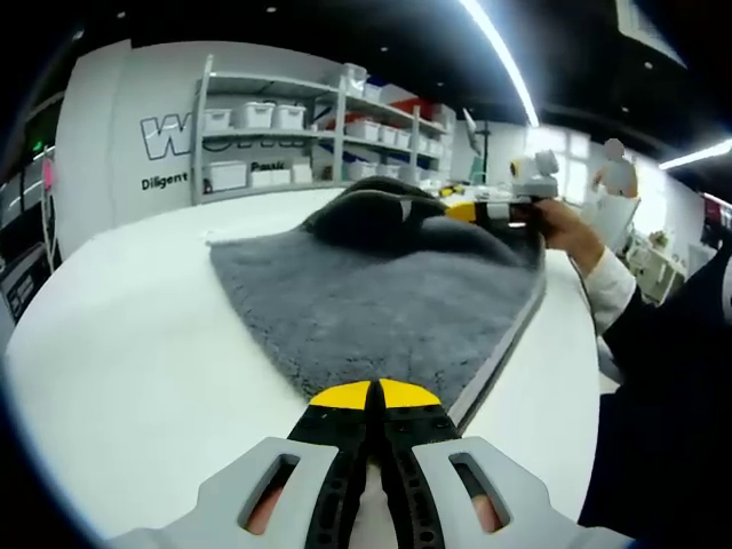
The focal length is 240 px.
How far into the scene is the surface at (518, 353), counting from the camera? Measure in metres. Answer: About 0.159 metres
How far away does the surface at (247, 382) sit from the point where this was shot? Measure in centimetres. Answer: About 12.4 centimetres
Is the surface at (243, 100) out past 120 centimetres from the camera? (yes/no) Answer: Yes
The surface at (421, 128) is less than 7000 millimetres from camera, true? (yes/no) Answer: Yes
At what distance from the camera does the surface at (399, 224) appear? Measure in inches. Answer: About 13.0 inches
